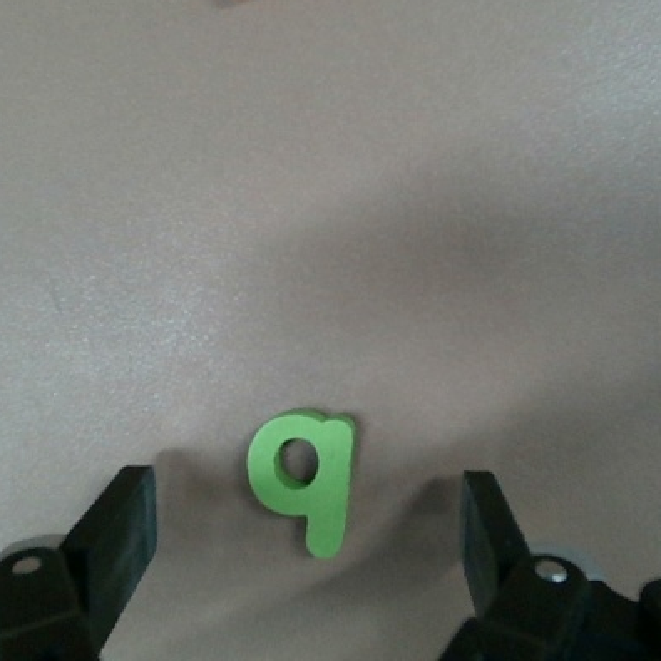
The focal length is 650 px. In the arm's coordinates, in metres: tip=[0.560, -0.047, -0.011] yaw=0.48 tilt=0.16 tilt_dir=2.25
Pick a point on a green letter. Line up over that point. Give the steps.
Green letter: at (318, 501)
Where the gripper would land: (307, 511)
Offset right in the image: about 0.004 m
Offset up in the image: about 0.006 m
Image right, in the arm's axes = (cos(yaw), sin(yaw)) = (cos(0.48), sin(0.48)) = (0.887, 0.462)
Image up, in the arm's axes = (-sin(yaw), cos(yaw)) = (-0.462, 0.887)
Move = offset right * image right + offset up * image up = 0.004 * (0.887, 0.462) + 0.006 * (-0.462, 0.887) = (0.001, 0.007) m
Target = tip + move = (0.560, -0.047) + (0.001, 0.007) = (0.561, -0.040) m
Distance to move = sqrt(0.001^2 + 0.007^2) = 0.007 m
Lined up before the move (within 0.02 m)? 0.007 < 0.02, so yes
